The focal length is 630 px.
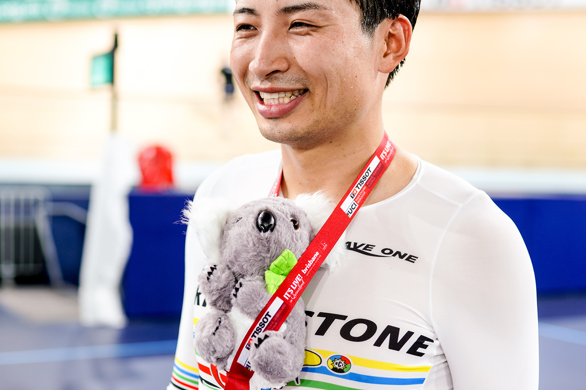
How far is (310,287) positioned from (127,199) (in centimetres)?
512

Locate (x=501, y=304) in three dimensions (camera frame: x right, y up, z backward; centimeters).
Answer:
(34, -18, -104)

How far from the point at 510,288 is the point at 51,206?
306 inches

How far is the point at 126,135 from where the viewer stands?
12822 mm

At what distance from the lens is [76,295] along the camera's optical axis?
734cm

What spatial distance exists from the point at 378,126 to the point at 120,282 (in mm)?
5499

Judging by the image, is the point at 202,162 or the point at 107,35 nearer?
the point at 202,162

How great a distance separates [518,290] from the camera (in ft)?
3.43

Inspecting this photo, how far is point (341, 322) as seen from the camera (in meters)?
1.09

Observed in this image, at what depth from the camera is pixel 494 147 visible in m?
13.4

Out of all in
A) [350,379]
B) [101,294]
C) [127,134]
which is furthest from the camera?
[127,134]

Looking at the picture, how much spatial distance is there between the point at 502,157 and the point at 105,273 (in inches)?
388

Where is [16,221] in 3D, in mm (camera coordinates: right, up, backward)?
(-3516, -335, -7975)

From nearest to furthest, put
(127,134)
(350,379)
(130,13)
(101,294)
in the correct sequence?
(350,379), (101,294), (127,134), (130,13)

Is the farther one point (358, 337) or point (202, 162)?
point (202, 162)

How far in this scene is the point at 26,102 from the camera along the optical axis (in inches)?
475

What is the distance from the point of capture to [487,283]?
1044 millimetres

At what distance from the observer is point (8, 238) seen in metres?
7.84

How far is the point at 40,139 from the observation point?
1194cm

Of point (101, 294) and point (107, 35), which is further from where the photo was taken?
point (107, 35)

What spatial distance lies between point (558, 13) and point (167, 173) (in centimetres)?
1292

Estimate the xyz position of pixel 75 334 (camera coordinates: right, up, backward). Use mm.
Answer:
(-1913, -1226, -5580)

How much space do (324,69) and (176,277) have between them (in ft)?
17.6
